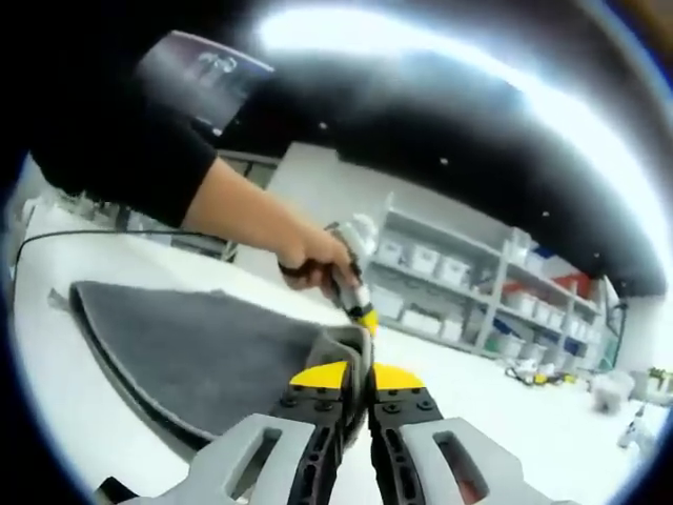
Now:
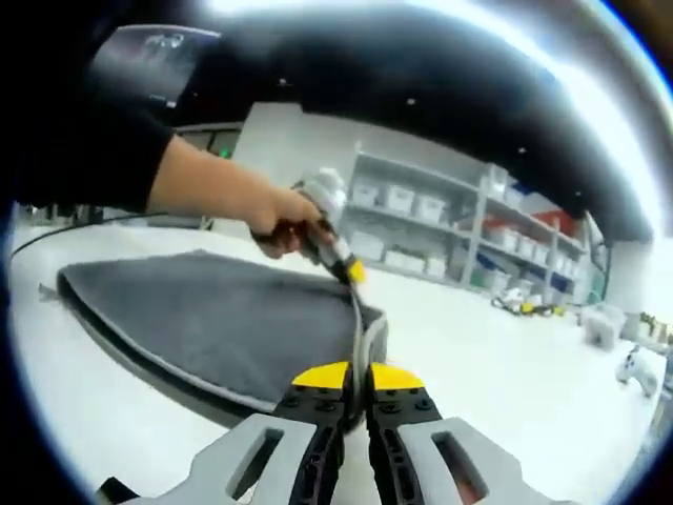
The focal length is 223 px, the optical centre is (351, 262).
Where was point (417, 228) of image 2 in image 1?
[438, 290]
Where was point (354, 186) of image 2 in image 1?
[382, 242]
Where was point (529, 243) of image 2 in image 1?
[546, 308]
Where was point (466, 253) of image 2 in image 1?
[483, 316]
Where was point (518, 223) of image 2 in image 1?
[537, 288]
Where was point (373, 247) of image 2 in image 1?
[392, 305]
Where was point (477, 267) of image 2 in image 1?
[493, 332]
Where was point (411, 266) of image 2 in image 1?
[427, 327]
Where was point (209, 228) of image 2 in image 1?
[232, 261]
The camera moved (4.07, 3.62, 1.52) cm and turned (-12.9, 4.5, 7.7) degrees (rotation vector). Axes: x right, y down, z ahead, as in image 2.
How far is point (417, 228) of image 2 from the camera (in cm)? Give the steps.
In image 1: (438, 290)
Lens distortion: small
With the camera's turn undone = (438, 290) rotated by (12.9, -4.5, -7.7) degrees = (418, 229)
Parallax in x = 418 - 417 = 1 px, too small to triangulate
Depth by eye ≈ 280.9 cm
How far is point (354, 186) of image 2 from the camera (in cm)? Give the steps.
In image 1: (382, 242)
Lens distortion: small
With the camera's turn undone = (382, 242) rotated by (12.9, -4.5, -7.7) degrees = (359, 187)
Parallax in x = 359 - 354 = 5 px, too small to triangulate
Depth by eye ≈ 229.1 cm
